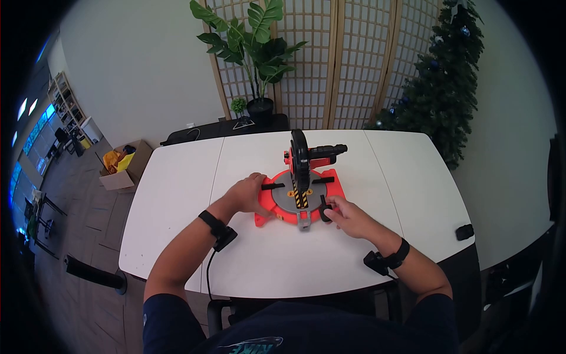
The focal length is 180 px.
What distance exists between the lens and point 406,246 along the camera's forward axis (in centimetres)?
29.6

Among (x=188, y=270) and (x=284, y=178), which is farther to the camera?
(x=284, y=178)

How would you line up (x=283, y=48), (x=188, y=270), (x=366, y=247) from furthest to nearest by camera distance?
1. (x=283, y=48)
2. (x=366, y=247)
3. (x=188, y=270)

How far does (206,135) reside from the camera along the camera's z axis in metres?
1.217

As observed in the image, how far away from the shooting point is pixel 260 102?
1.107m

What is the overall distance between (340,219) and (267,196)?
21.4cm

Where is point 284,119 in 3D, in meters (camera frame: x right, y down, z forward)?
(-0.019, -0.452, 1.303)

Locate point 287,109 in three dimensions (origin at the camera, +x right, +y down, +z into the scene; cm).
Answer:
(0.4, -53.3, 129.1)

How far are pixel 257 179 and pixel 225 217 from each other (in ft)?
0.449

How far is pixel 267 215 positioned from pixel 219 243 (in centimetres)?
14.3

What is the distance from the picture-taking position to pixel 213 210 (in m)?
0.371

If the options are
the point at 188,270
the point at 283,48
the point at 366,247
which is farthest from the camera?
the point at 283,48

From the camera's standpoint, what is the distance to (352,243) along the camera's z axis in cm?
45.0

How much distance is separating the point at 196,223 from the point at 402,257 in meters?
0.436

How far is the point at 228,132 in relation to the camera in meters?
1.203

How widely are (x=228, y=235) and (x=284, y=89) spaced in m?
1.090

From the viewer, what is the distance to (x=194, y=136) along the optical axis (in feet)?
3.966

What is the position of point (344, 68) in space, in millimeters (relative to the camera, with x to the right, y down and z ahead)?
(390, -757, 1020)

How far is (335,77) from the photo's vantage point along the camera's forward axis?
3.507 feet

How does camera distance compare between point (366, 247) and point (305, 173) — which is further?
point (366, 247)

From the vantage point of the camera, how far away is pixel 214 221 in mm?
358

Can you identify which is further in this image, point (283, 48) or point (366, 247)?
point (283, 48)

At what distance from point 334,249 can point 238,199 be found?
0.281 metres
